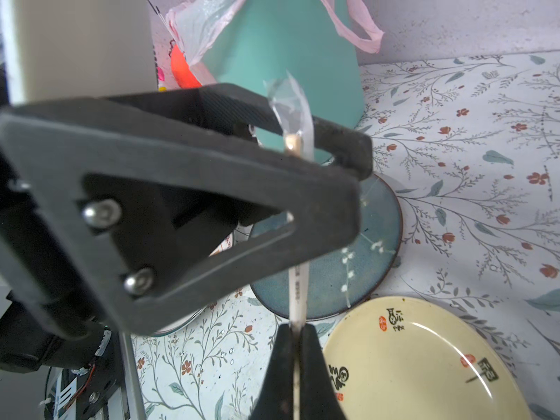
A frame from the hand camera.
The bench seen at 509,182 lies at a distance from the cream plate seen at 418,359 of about 210 millimetres.
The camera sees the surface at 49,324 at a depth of 74 millimetres.
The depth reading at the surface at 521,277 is 196 millimetres.
